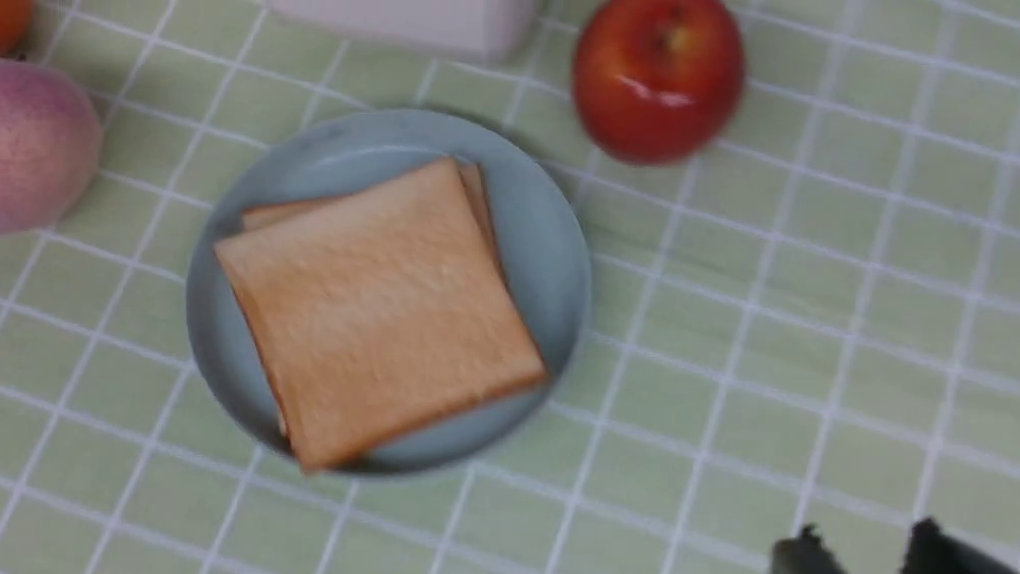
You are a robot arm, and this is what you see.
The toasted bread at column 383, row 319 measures 4 inches across.
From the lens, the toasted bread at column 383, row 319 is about 16 inches away.
